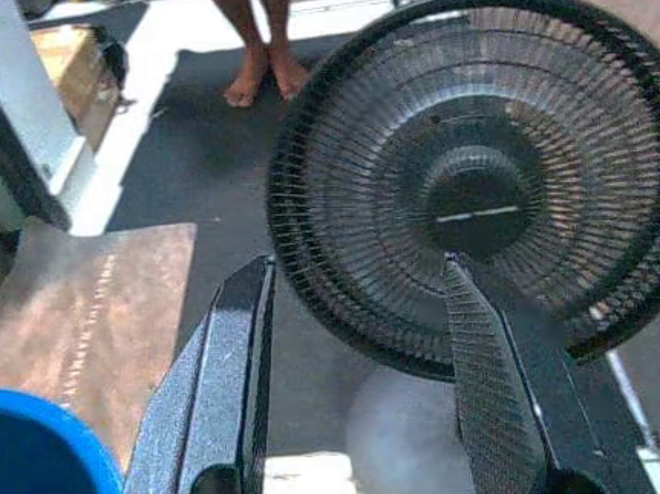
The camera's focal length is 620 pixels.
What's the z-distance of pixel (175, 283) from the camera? 116.0cm
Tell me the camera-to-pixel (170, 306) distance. 112.3cm
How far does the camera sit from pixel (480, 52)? 44.6cm
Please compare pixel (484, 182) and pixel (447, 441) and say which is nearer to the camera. pixel (484, 182)
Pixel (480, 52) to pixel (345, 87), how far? 10.3cm
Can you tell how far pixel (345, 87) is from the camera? 47.7cm
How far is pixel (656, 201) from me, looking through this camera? 48.4cm
